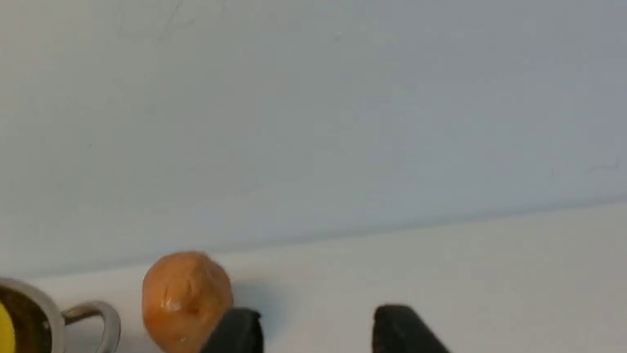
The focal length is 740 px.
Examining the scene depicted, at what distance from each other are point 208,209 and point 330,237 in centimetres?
10.8

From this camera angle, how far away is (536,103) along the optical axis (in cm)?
57.6

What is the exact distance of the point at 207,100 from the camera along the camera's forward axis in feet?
1.922

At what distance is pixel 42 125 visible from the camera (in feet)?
1.968

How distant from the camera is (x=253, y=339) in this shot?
0.104 metres

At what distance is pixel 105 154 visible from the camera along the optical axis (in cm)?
61.0

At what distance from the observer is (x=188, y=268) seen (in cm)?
51.3

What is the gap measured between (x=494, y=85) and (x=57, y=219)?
15.01 inches

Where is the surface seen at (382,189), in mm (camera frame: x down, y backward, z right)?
(11, -616, 57)

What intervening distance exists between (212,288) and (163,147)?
15.0 cm

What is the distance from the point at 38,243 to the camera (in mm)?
649

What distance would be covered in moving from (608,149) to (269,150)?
26.8 centimetres

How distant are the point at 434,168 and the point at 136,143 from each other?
0.802 ft

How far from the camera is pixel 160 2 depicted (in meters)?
0.551

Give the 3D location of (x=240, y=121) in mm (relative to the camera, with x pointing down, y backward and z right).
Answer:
(-44, -593, -59)

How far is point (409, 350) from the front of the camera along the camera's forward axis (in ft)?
0.322

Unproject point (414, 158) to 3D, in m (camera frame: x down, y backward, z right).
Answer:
(-0.015, -0.602, 0.081)

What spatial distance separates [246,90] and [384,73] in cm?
10.8
